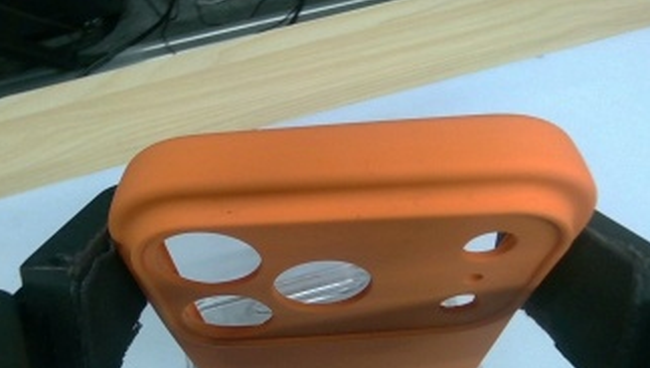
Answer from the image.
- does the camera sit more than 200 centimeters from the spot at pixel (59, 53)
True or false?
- false
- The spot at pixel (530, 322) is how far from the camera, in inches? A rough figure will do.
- ~9 inches
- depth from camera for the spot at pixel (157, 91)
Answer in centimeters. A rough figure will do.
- ~32 centimeters
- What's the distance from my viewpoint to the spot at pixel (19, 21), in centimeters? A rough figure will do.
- ~101 centimeters
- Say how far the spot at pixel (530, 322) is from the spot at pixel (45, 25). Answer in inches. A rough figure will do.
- ~50 inches
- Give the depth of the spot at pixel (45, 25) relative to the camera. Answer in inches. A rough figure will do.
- ~42 inches
